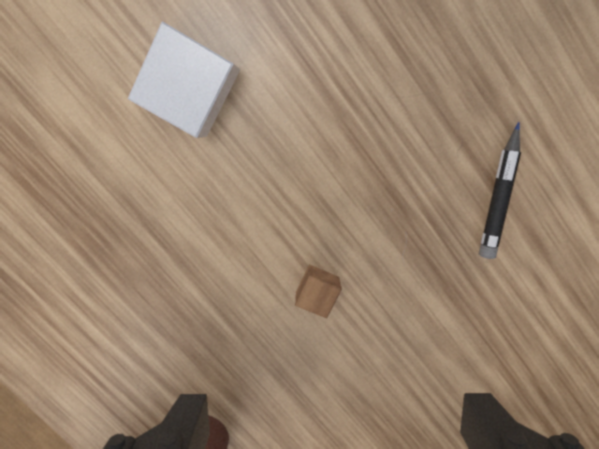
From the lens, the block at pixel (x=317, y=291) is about 10 inches away.
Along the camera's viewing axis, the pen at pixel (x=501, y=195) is 10 inches out.
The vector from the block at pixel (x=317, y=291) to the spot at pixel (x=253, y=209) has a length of 3 inches.
